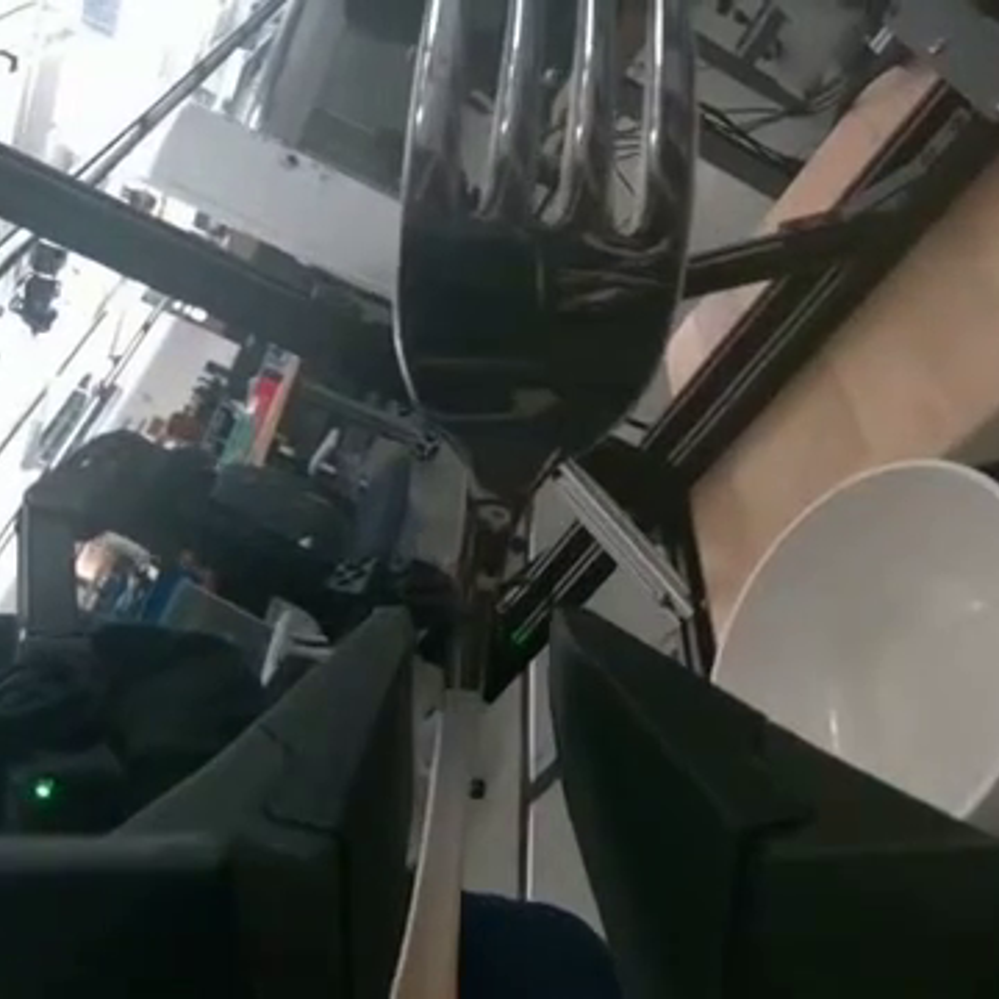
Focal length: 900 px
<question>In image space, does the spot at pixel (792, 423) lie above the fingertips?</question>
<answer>yes</answer>
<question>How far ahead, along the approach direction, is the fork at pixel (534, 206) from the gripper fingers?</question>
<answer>0.8 centimetres</answer>
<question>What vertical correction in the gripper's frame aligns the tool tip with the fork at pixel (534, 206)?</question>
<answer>up by 5.1 centimetres</answer>
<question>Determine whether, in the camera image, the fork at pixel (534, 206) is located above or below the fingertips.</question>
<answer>above</answer>
